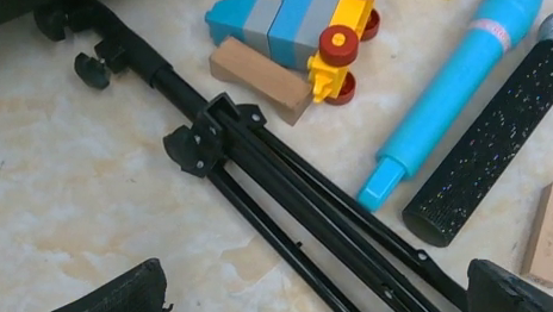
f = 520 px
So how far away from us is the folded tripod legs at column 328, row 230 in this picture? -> Approximately 0.313 m
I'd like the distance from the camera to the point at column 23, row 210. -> Approximately 0.358 m
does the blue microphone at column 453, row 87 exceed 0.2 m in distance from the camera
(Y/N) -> Y
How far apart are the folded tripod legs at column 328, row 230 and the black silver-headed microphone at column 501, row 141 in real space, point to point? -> Approximately 0.147 m
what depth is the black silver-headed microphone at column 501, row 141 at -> Approximately 0.357 m
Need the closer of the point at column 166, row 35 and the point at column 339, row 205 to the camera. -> The point at column 339, row 205
